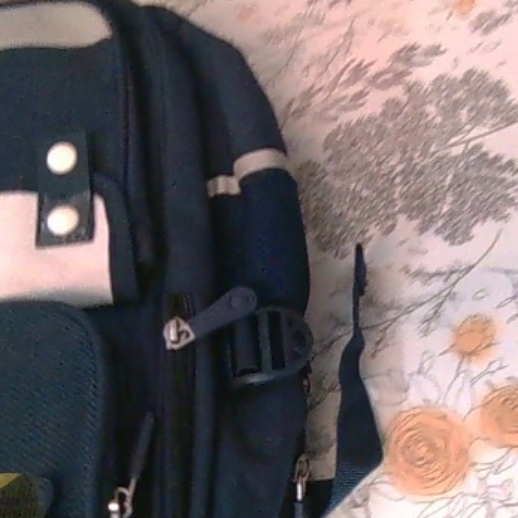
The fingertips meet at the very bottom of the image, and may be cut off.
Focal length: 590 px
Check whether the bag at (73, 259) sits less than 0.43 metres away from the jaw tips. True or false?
True

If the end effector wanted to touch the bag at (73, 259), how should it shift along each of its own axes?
Left by 0.109 metres, down by 0.030 metres and forward by 0.168 metres

